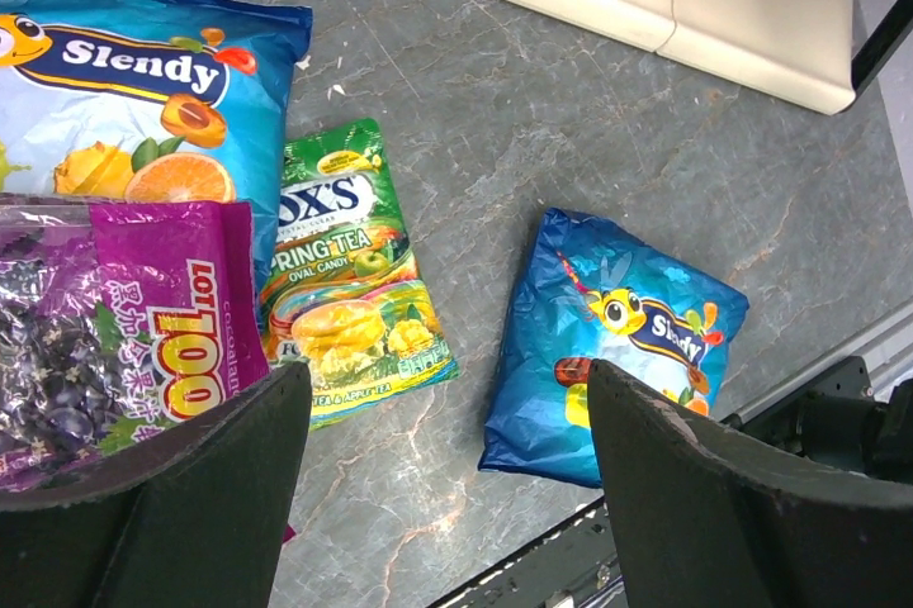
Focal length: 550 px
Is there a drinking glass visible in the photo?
No, there is not.

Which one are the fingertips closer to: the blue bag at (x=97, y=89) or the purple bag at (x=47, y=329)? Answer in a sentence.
Measured against the blue bag at (x=97, y=89) and the purple bag at (x=47, y=329), the gripper tips sit closer to the purple bag.

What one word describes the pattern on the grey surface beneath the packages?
Marbled

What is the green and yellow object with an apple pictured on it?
A bag of candy

